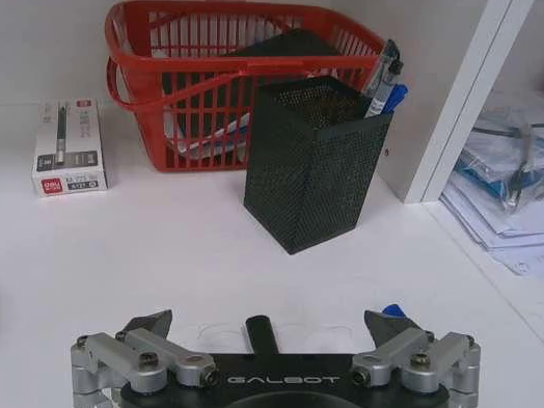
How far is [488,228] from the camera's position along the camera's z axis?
36.0 cm

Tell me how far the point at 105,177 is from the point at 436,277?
0.288m

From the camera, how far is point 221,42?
468mm

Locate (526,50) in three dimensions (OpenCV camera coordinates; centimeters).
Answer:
(37.1, -22.3, 62.2)

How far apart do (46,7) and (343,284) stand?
0.395 metres

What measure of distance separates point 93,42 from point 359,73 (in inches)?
11.24

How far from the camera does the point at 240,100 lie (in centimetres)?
34.1

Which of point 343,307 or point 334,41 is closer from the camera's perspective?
point 343,307

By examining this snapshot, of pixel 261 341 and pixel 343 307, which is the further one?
pixel 343 307

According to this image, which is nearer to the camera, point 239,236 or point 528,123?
point 239,236

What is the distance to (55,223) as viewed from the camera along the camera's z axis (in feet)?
1.030

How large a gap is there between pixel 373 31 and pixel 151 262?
310mm

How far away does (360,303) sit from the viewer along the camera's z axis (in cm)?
28.9

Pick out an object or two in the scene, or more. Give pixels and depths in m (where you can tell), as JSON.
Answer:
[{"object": "red basket", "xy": [223, 73], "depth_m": 0.314}, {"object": "black mesh pen cup", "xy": [314, 160]}, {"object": "blue cap", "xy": [392, 311]}]

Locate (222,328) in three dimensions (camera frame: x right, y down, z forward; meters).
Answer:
(-0.032, 0.081, 0.258)

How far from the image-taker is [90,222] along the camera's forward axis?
31.9cm

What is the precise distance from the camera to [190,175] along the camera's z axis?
15.17 inches

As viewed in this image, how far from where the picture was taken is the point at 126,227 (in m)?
0.319
